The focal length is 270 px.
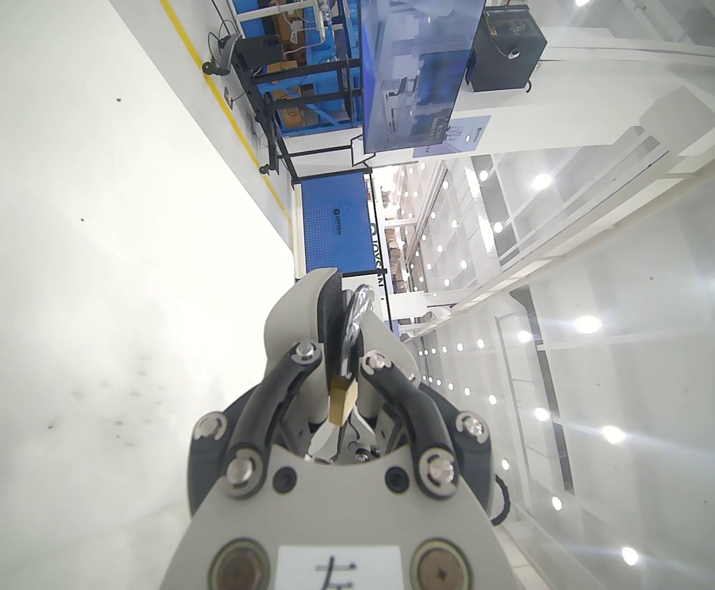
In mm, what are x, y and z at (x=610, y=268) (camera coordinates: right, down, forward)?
(4989, -500, 4770)

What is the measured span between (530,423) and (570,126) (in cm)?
623.8

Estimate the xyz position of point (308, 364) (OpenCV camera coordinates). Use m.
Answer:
(-0.013, 0.023, 0.089)

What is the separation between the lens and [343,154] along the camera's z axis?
10.558ft

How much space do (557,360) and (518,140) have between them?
4874mm

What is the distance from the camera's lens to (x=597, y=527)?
14.872 ft

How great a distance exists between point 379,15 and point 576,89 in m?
2.600

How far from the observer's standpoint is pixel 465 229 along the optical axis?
7.025 m

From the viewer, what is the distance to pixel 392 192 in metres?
7.469

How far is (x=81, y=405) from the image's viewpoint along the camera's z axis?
0.168 meters

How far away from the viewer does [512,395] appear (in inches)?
258.10

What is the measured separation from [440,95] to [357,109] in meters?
0.784

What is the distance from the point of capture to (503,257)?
6292 mm

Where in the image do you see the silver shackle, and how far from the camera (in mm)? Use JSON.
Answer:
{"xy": [356, 314], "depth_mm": 123}

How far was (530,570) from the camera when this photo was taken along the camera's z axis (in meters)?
5.160

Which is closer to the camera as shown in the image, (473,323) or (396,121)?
(396,121)

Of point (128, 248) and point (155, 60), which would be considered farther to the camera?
point (155, 60)

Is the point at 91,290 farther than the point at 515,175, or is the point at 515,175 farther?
the point at 515,175
